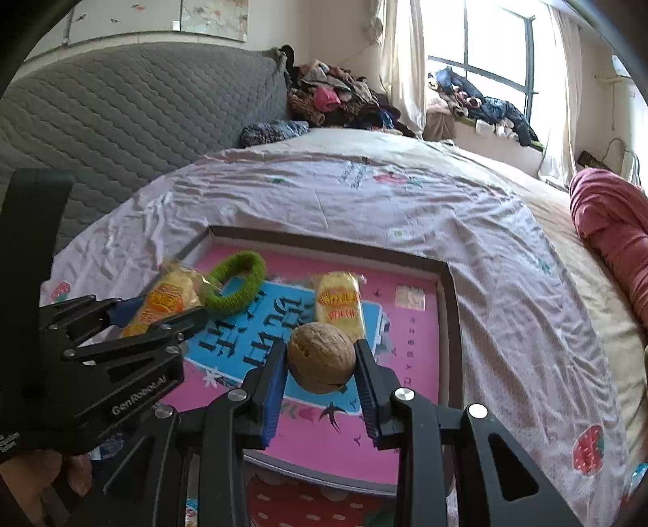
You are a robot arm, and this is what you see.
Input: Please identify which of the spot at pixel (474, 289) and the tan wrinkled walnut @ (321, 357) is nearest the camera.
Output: tan wrinkled walnut @ (321, 357)
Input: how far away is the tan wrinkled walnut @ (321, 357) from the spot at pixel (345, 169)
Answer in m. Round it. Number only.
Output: 0.55
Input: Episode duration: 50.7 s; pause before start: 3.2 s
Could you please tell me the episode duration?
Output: 50.7 s
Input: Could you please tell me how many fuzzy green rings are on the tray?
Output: Just one
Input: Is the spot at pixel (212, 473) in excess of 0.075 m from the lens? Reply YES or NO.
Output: NO
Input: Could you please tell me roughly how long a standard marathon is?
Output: About 42.2 kilometres
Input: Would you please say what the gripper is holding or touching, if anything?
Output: The gripper is holding a brown walnut between its jaws.
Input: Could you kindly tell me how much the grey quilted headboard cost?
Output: I can't tell its price from the photo.
